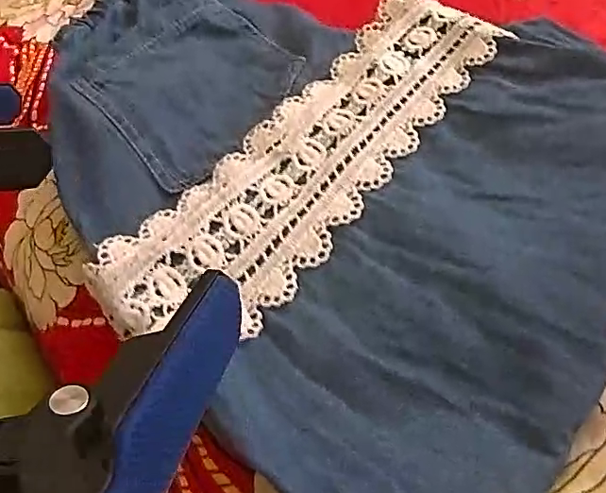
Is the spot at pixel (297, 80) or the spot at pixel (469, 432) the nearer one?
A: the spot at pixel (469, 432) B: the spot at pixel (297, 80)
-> A
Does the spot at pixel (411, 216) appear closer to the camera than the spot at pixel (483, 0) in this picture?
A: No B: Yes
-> B
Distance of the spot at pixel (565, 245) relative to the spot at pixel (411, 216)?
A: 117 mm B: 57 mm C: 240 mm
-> B
